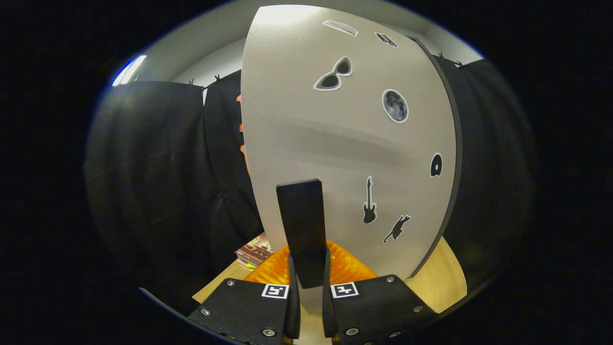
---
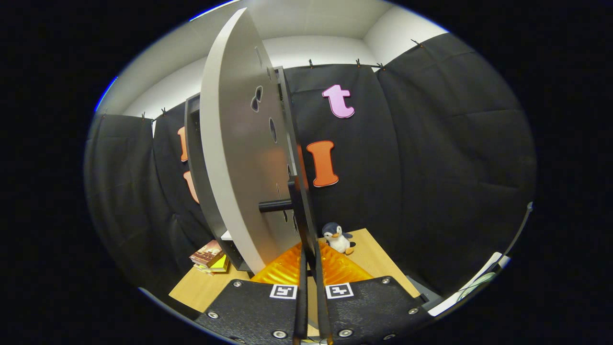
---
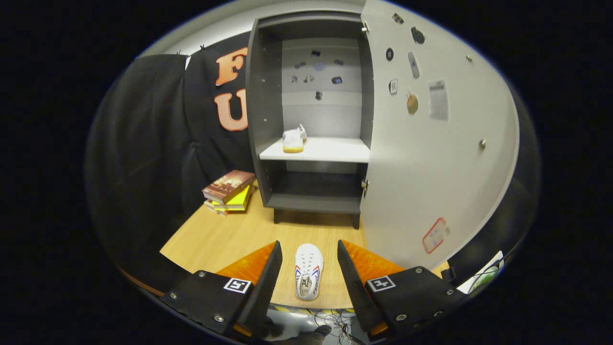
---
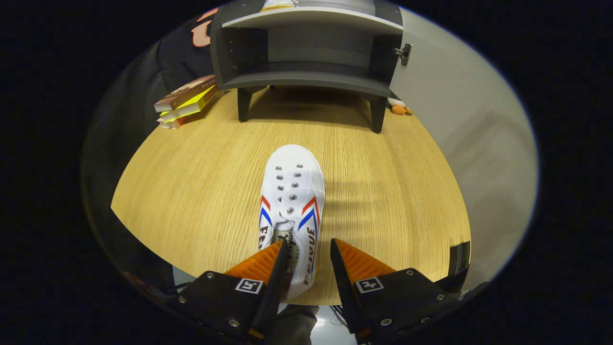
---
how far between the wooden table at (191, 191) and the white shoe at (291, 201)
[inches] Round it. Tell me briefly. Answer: Straight line: 7 inches.
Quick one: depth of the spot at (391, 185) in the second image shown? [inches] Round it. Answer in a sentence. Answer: The spot at (391, 185) in the second image shown sits about 41 inches away.
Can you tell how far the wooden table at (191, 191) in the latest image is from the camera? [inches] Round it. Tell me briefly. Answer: 8 inches, roughly.
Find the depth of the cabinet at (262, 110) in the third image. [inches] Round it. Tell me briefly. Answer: Depth: 17 inches.
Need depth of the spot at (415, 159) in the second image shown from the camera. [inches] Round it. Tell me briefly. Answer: Around 36 inches.
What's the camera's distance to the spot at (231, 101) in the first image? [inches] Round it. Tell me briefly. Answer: About 30 inches.
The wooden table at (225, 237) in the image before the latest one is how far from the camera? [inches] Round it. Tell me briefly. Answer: Approximately 19 inches.
